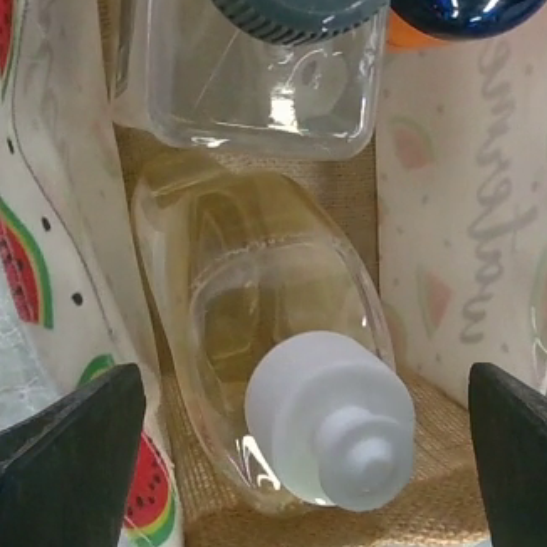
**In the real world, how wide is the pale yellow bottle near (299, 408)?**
Probably around 5.0 cm.

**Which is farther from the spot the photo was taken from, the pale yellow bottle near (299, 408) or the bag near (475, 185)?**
The bag, I'd say.

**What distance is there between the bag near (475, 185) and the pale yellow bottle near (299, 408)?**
I'd say 15.3 cm.

